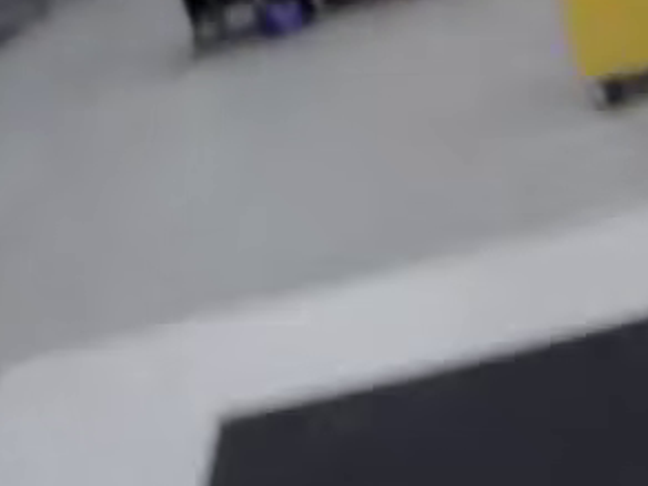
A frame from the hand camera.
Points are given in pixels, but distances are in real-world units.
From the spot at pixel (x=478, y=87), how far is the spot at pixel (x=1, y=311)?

around 6.6 ft

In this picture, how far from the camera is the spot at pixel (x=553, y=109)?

around 13.6 ft

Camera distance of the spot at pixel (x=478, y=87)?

around 15.3 ft

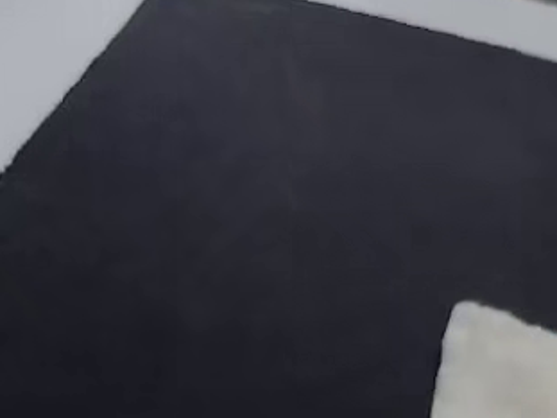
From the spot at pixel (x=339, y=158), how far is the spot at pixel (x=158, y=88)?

around 0.4 ft

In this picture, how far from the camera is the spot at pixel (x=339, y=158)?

around 2.1 ft

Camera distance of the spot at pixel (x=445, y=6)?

around 3.1 ft

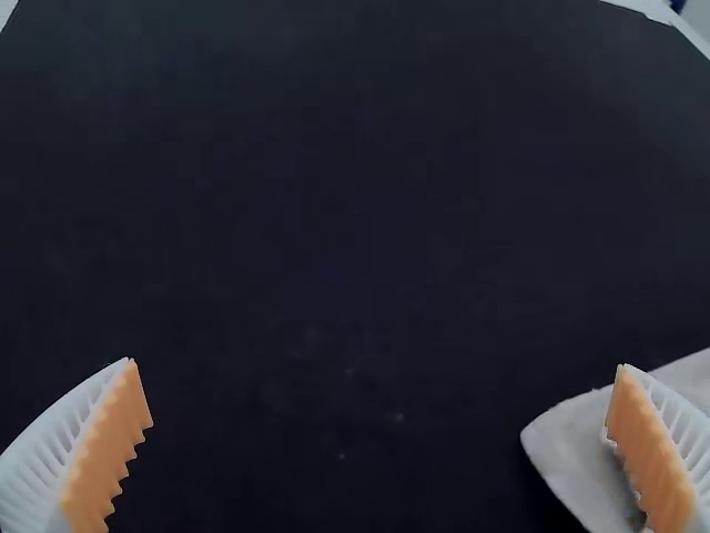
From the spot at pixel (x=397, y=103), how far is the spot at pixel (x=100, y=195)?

around 0.8 ft

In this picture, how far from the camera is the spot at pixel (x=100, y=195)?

around 1.1 ft

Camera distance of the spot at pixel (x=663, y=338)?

around 1.2 ft

